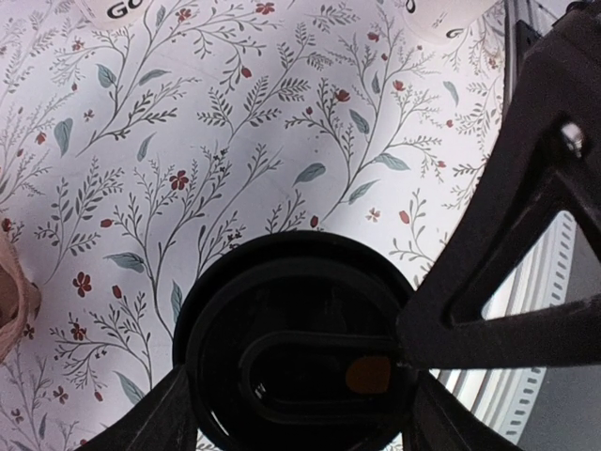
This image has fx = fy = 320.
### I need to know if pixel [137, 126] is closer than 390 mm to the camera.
Yes.

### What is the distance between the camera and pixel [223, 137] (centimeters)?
22.4 cm.

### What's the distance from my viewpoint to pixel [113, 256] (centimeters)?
19.9 cm.

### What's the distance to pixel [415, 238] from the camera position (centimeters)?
23.3 cm.

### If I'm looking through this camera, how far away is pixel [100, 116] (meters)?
0.213 m.

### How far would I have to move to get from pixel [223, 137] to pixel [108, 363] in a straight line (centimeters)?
18.5 cm.

